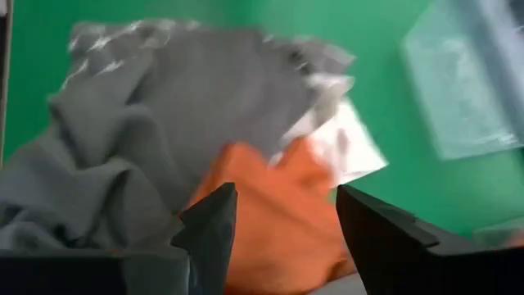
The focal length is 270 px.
- Euclidean distance to the orange towel seen at x=270, y=204 from fingertips: 63mm
